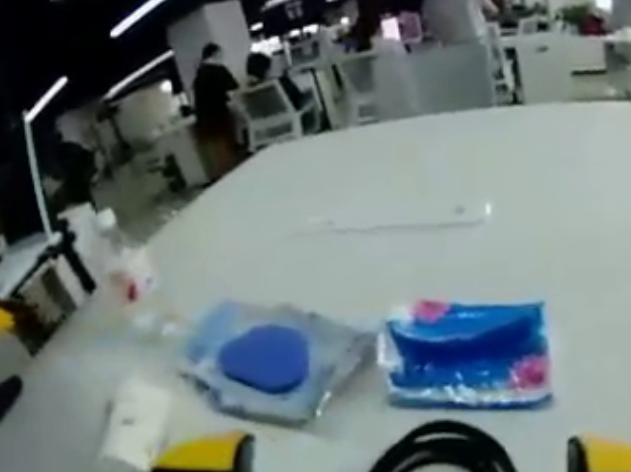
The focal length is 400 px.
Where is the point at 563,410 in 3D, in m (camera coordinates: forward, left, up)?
(0.220, -0.169, -0.123)

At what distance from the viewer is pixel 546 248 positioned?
0.38m

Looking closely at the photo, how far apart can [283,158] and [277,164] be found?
5.1cm

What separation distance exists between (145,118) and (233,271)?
5.58 m

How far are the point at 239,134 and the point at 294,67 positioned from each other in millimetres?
797

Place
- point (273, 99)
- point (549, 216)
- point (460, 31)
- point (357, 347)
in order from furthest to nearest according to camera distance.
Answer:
point (273, 99)
point (460, 31)
point (549, 216)
point (357, 347)

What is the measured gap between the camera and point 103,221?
1.464ft

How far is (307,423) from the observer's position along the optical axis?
0.30 meters

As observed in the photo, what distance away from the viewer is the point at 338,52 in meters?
3.56

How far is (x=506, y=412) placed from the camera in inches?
9.50

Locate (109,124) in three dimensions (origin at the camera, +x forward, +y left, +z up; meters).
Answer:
(5.225, 3.125, 1.657)

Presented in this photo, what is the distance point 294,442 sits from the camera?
29.0 centimetres

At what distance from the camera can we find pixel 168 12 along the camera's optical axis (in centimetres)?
495.8

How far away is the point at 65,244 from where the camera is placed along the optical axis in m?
0.74

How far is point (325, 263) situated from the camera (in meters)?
0.52

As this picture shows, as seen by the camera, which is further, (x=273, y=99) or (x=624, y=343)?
(x=273, y=99)

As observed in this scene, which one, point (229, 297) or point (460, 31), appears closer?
point (229, 297)

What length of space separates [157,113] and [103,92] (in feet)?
3.38

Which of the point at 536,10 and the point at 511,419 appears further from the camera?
the point at 536,10

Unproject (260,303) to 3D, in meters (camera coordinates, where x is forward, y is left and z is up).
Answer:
(0.490, 0.070, -0.082)

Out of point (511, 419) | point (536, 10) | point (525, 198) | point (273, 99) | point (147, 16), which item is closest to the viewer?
point (511, 419)

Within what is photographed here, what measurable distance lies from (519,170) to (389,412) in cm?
45.8

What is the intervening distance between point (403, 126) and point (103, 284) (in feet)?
2.67
